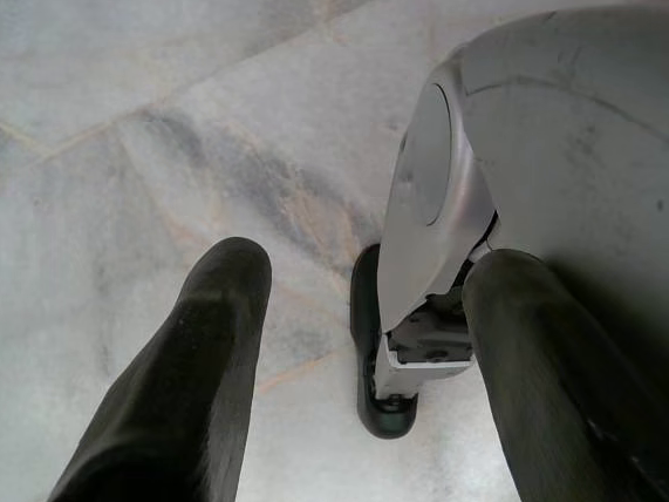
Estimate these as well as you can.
From the lens, the spot at (86, 112) is about 519 mm away.
Looking at the spot at (458, 81) and the spot at (62, 81), the one further back is the spot at (62, 81).
The spot at (2, 92) has a depth from the camera of 517 mm.
